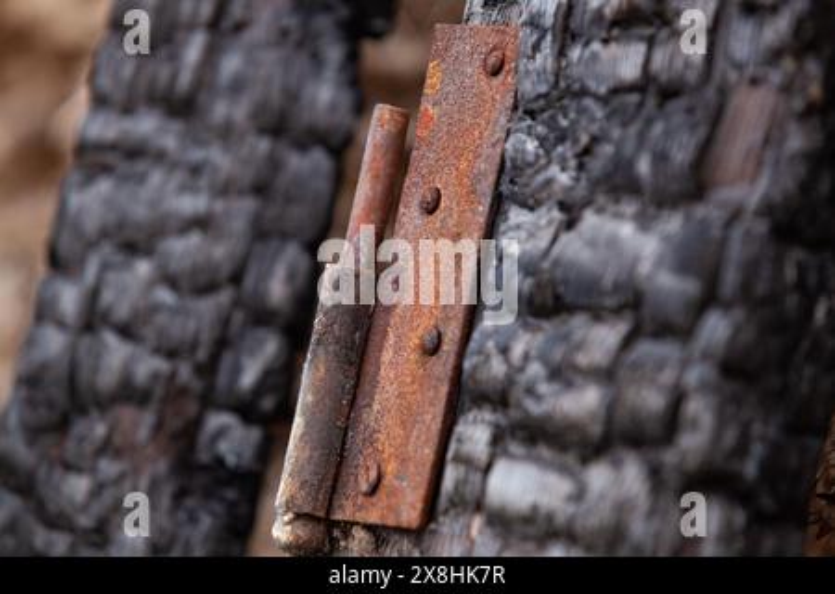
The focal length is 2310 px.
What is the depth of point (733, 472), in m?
0.47
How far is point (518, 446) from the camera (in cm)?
50.3
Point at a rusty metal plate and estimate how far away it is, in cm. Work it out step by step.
Position in the image: (427, 331)
Edge pixels: (375, 524), (483, 26)
Span in pixels = sqrt((483 - 375)**2 + (524 - 26)**2) = 510 px
Real span ~ 11.8 cm
Distance = focal length * real span / span in pixels = 2310 * 11.8 / 510 = 53.4 cm
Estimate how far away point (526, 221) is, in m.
0.52
